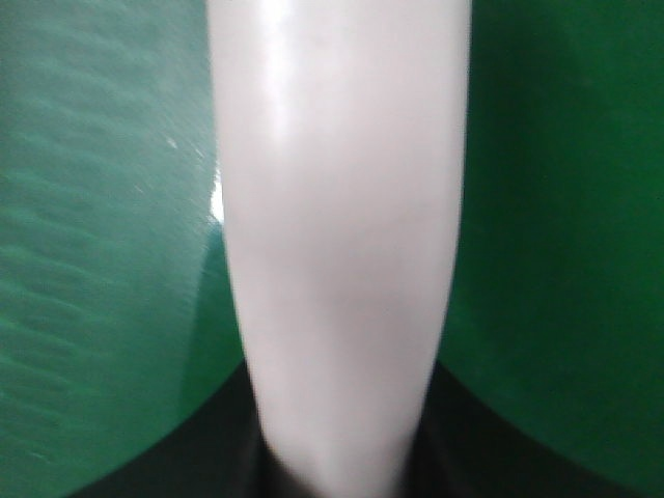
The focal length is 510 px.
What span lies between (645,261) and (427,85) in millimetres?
224

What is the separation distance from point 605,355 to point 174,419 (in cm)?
21.7

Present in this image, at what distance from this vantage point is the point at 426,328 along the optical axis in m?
0.080

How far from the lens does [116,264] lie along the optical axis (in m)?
0.265

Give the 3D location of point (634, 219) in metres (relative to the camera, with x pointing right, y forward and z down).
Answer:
(0.143, 0.246, -0.005)

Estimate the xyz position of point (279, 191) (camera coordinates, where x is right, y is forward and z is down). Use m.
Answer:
(-0.008, 0.072, -0.006)

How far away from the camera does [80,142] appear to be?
264mm

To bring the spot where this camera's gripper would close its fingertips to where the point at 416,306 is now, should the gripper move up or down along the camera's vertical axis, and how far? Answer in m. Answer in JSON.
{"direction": "up", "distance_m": 0.018}

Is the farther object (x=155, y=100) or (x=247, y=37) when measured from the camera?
(x=155, y=100)

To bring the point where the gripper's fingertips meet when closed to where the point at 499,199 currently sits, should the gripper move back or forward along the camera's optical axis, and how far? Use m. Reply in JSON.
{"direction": "forward", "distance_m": 0.130}

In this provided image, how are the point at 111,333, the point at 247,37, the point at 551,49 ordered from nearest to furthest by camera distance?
the point at 247,37
the point at 551,49
the point at 111,333

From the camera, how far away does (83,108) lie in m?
0.264

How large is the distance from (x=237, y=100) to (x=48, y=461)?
278 mm

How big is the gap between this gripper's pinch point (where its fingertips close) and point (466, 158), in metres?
0.120

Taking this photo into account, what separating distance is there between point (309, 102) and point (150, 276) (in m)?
0.220

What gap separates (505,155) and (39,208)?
0.779ft

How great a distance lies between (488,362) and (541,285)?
0.046 metres

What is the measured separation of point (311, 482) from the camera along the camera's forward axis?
0.197 feet

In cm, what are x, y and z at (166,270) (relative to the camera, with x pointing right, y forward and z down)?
(-8.6, 26.3, 2.0)

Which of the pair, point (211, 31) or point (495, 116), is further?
point (495, 116)

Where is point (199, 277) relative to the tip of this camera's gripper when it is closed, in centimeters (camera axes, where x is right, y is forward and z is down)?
(-6.9, 14.2, -0.6)

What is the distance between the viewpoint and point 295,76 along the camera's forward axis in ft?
0.222

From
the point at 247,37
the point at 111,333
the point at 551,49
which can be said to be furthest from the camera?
the point at 111,333

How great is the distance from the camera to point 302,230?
0.073 m

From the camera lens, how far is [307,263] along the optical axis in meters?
0.074

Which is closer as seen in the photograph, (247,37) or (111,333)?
(247,37)

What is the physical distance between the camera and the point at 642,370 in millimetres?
249
